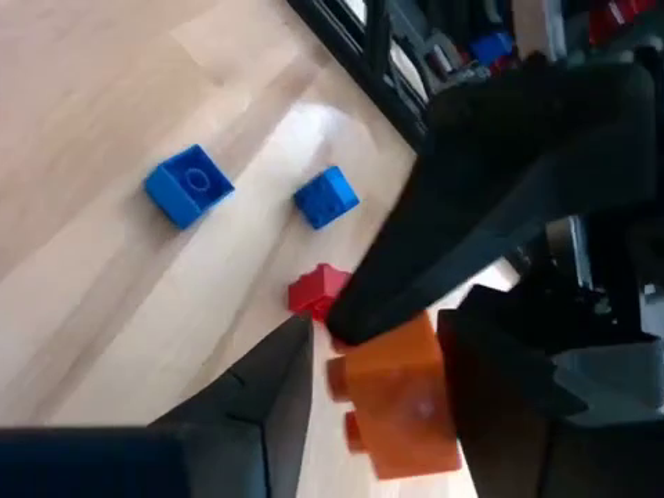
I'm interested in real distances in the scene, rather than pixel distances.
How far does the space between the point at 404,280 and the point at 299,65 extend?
34.5cm

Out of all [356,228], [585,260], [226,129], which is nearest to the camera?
[585,260]

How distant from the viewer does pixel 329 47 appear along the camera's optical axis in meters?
0.45

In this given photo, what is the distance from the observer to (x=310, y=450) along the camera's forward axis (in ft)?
0.77

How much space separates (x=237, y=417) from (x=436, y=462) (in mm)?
53

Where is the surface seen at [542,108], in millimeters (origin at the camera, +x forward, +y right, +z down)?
(106, 50, -33)

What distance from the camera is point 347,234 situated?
1.123 ft

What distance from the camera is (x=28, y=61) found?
0.21 meters

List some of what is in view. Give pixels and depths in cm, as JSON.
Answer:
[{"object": "small red cube", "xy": [316, 289], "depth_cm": 25.8}]

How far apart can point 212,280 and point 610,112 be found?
191mm

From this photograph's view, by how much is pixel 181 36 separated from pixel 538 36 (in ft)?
0.83

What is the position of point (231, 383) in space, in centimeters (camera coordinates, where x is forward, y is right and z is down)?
(6.9, -1.5, 2.1)

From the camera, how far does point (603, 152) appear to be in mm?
99

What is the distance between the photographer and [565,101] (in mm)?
102

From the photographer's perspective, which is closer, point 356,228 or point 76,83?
point 76,83

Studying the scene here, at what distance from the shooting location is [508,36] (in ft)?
0.43

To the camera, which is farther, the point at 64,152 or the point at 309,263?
the point at 309,263

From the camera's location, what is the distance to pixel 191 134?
0.27 metres
